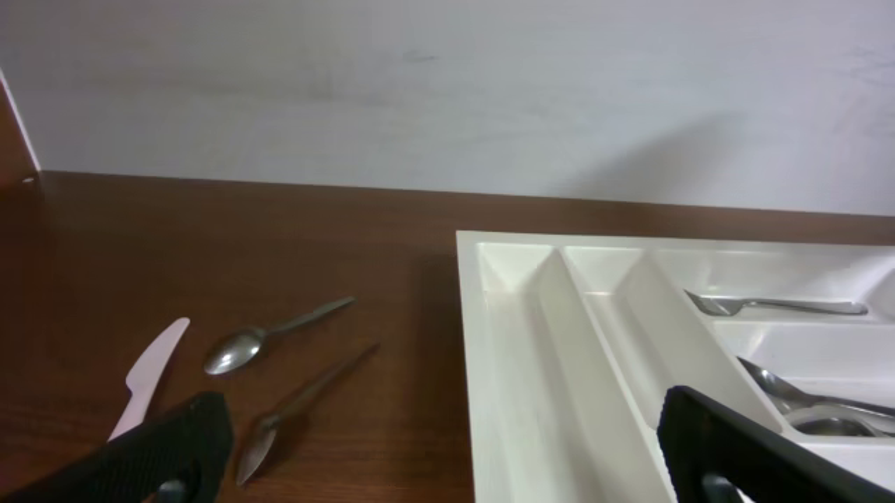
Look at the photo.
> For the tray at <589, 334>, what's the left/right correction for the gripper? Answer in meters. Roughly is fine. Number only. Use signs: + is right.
+0.10
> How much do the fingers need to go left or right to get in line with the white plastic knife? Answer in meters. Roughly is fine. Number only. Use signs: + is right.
-0.21
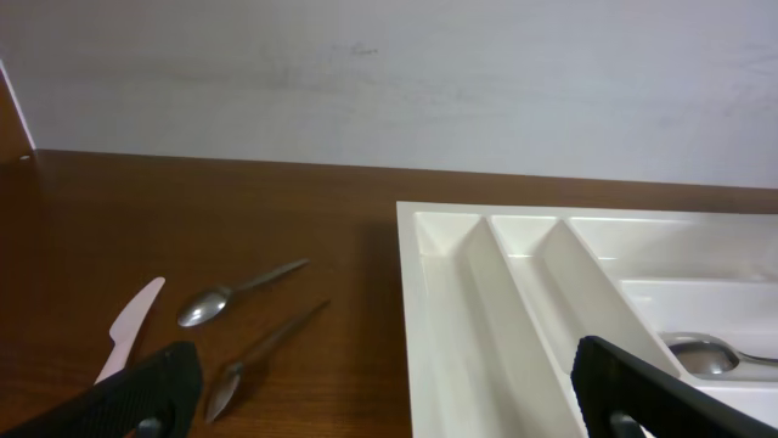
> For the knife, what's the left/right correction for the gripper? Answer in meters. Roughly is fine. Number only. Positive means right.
-0.21
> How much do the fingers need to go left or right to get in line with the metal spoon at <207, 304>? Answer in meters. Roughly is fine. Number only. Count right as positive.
-0.15
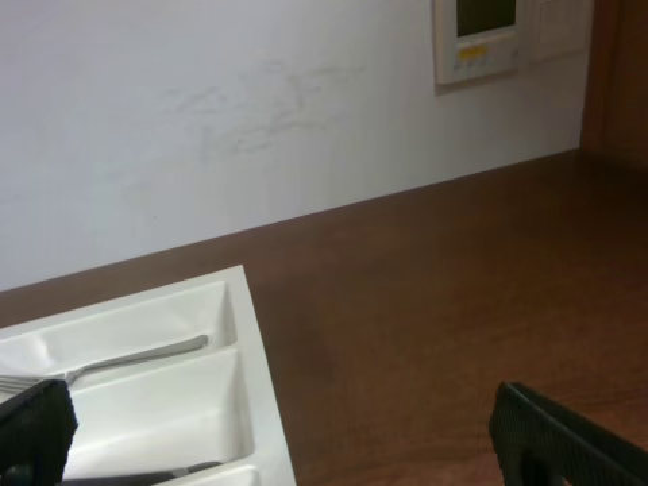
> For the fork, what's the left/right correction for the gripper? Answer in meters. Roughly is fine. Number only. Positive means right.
-0.26
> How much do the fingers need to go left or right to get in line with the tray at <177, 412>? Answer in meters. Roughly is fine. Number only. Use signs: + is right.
-0.08
